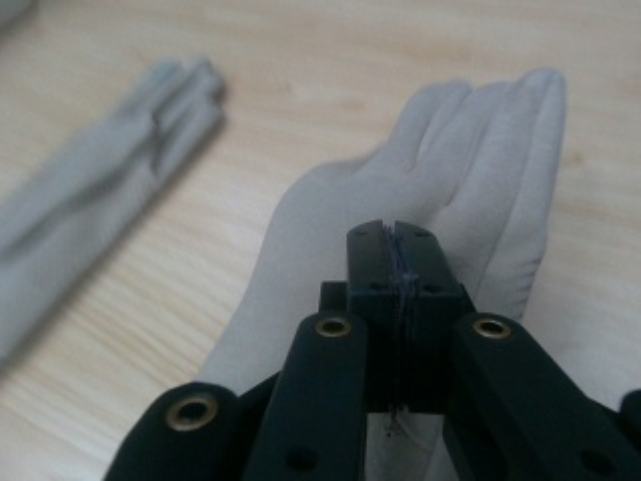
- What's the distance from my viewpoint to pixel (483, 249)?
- 162 mm
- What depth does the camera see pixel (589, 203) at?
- 191 mm
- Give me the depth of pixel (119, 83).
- 305 mm
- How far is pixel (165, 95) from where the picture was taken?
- 270 mm
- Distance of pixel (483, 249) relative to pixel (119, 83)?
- 269 mm
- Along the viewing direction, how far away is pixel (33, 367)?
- 196 mm
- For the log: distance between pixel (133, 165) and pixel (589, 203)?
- 237 mm
